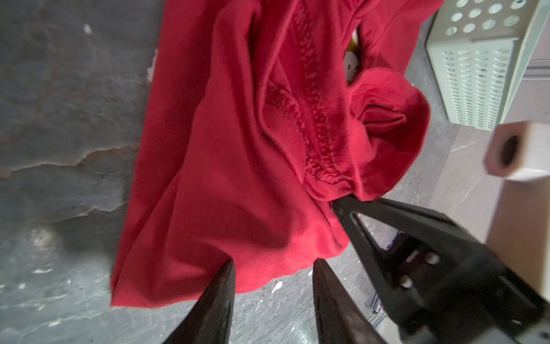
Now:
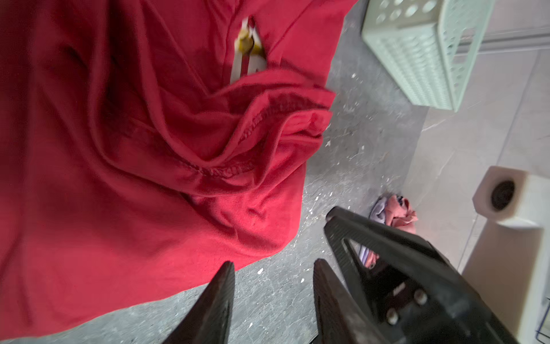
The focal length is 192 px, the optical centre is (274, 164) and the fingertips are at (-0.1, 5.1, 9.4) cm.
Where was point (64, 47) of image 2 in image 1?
[249, 14]
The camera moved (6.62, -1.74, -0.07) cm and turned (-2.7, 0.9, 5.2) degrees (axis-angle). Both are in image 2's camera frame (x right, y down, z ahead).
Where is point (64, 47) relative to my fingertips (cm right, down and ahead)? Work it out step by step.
Same point in image 1: (249, 14)
Lens distortion: small
Corrected for the turn = (249, 14) rotated by (2.7, -0.9, -5.2) degrees = (230, 2)
Shift in x = 230 - 64 = 166 px
Pixels from centre = 230 - 274 = -44 px
Depth = (focal length * move right - pixels from centre * move ahead) / shift = (192 * 6.62 - (-44) * (-0.07)) / 166 = (1271.04 - 3.08) / 166 = 1267.96 / 166 = 7.6 cm
Right of the camera ≈ -8.3 cm
Down from the camera ≈ -4.3 cm
Offset = (right, down, depth) - fingertips = (-8.3, -4.3, 7.6) - (-0.1, 5.1, 9.4) = (-8.2, -9.4, -1.8) cm
Between the fingers? no
